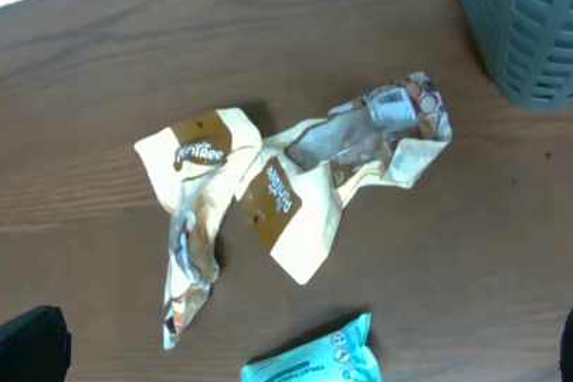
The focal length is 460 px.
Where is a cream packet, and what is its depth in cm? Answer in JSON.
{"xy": [382, 137], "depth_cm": 40.4}
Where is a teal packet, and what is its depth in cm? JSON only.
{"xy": [331, 368], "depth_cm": 35.4}
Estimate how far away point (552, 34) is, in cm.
28.6
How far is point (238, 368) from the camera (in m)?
0.419
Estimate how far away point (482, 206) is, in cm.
40.8
